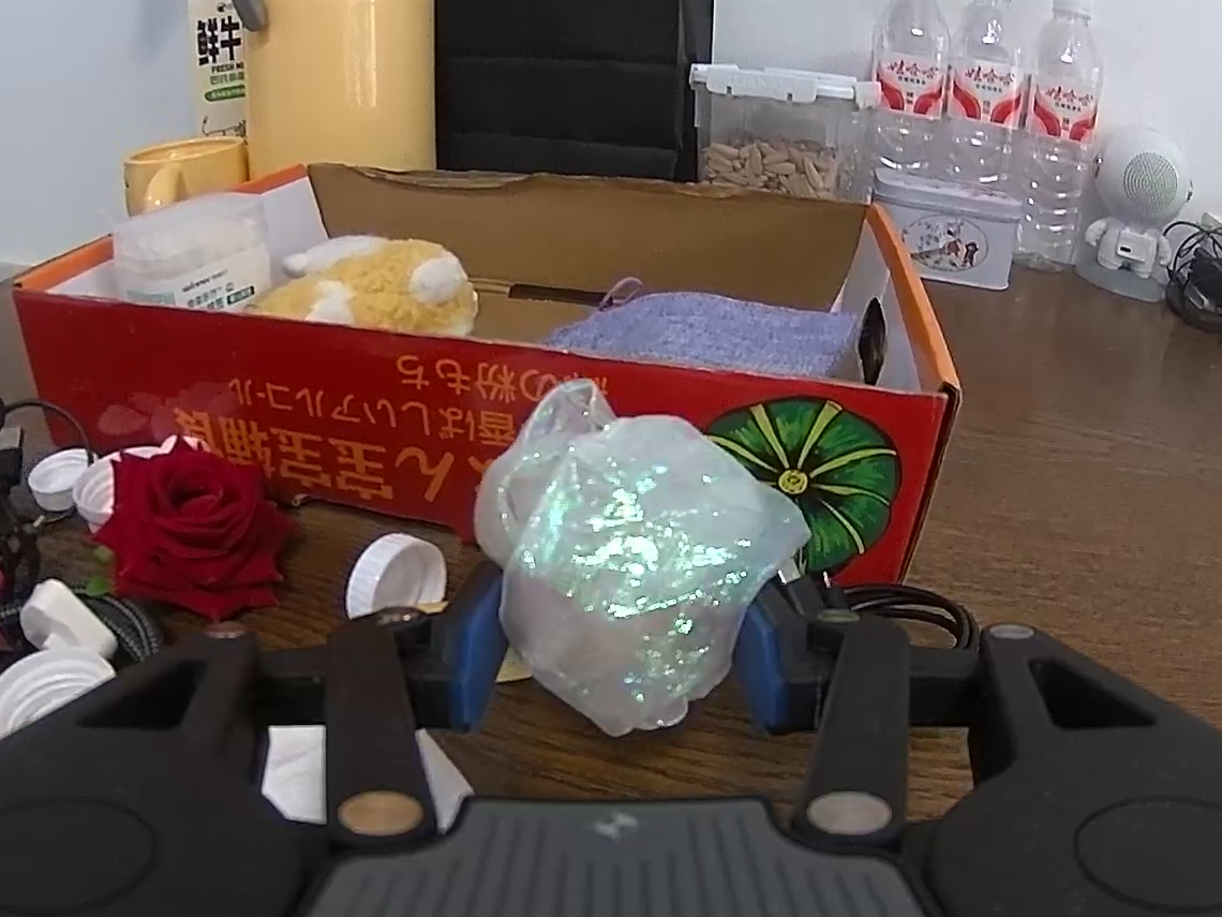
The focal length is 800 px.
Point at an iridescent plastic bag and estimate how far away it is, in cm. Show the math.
Position in the image: (631, 538)
Edge pixels: (533, 670), (705, 439)
Size in pixels = √((705 − 533)² + (670 − 439)²) = 288 px
Real size ≈ 4.8 cm
Depth = focal length × real size ÷ size in pixels = 800 × 4.8 ÷ 288 = 13.3 cm
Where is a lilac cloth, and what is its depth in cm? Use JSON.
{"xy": [703, 330], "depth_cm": 29.8}
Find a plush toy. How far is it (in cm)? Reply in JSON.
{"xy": [363, 282], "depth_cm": 29.8}
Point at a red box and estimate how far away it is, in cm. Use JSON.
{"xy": [388, 423], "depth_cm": 22.1}
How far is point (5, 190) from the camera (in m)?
0.96
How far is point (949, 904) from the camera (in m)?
0.04
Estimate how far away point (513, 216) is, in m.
0.42
